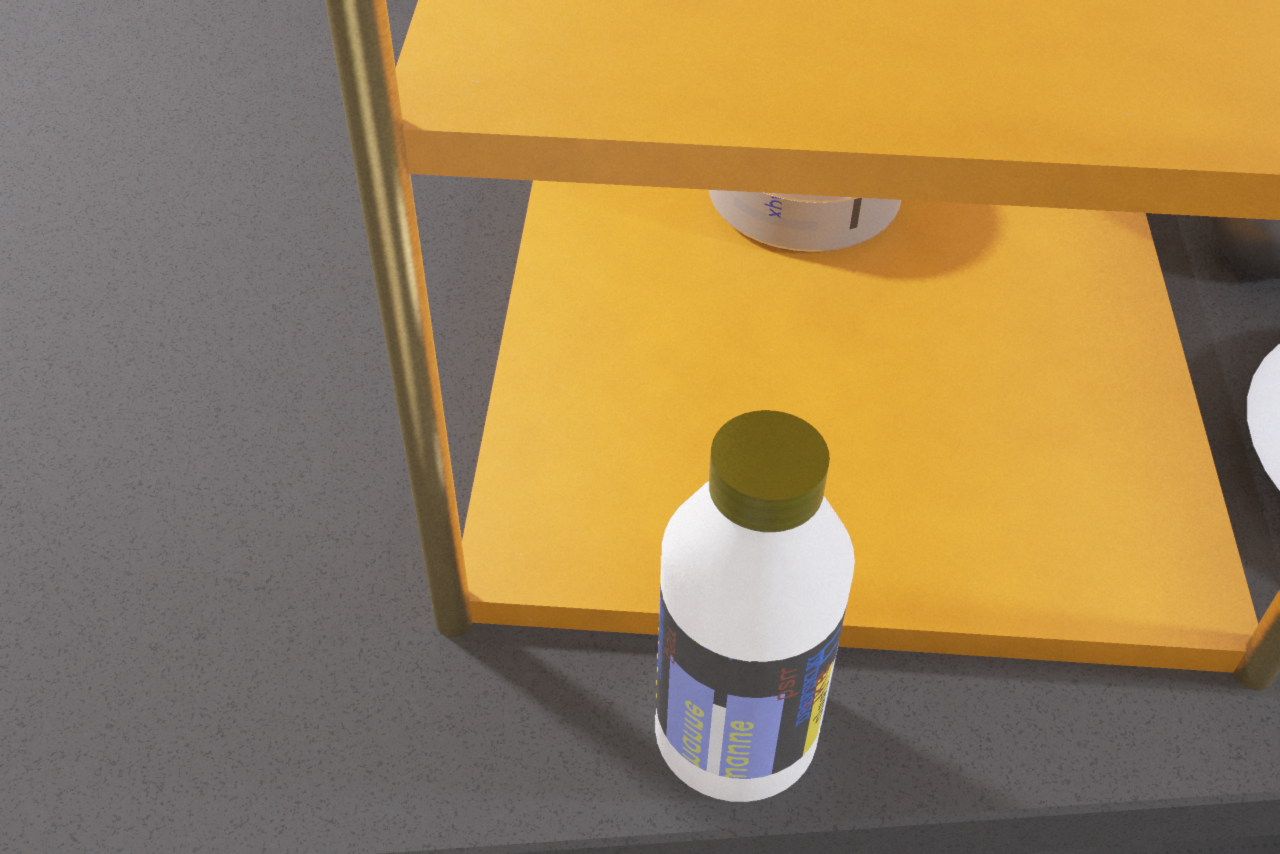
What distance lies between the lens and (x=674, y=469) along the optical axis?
0.504m

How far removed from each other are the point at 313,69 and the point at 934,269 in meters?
0.331

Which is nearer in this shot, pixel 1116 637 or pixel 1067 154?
pixel 1067 154

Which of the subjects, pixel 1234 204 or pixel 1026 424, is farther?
pixel 1026 424

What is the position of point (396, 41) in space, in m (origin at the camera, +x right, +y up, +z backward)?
(-0.126, 0.200, -0.713)

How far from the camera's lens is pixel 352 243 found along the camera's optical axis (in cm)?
60.6

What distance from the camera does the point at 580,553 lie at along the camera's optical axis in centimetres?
47.8

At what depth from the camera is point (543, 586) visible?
18.43 inches

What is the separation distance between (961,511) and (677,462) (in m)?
0.103

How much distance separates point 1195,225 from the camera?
620 millimetres

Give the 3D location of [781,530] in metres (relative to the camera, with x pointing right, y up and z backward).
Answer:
(0.036, -0.026, -0.346)

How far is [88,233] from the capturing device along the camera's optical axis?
0.608 m

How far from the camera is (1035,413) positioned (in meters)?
0.524

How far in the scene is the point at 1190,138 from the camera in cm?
32.3

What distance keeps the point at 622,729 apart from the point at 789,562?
0.397 ft

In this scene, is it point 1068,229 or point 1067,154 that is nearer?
point 1067,154

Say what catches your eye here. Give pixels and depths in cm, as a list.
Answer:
- bottle [751,611]: 35.8 cm

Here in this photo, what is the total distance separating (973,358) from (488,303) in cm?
20.1
